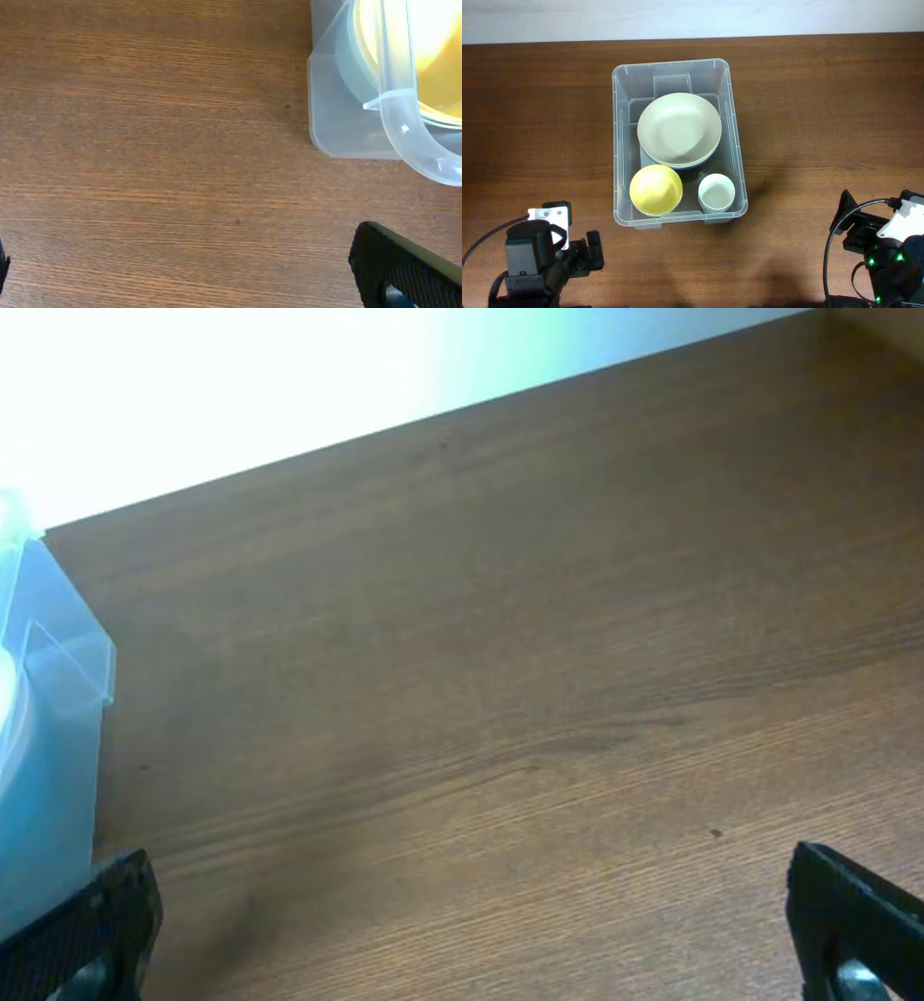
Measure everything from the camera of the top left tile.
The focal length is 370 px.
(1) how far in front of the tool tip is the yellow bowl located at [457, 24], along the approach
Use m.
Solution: About 0.180m
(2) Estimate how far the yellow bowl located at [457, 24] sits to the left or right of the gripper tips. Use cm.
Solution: Right 18.9cm
